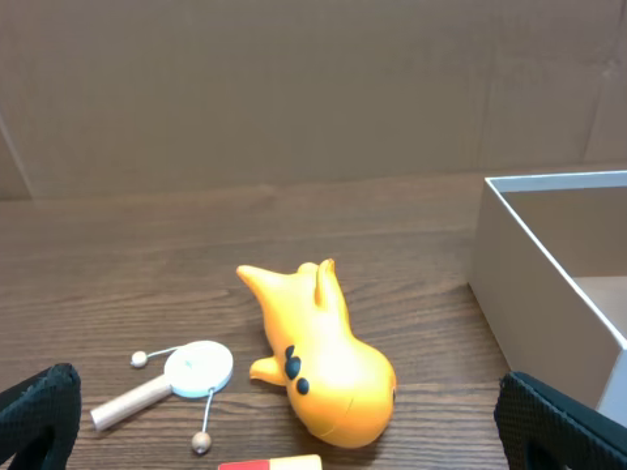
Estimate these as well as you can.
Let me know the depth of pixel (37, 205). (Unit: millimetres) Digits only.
601

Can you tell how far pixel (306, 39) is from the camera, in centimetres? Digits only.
51.5

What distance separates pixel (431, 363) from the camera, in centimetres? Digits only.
31.5

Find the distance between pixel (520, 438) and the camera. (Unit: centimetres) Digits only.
8.8

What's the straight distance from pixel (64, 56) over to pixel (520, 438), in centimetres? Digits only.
61.6

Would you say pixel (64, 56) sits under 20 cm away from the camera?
no

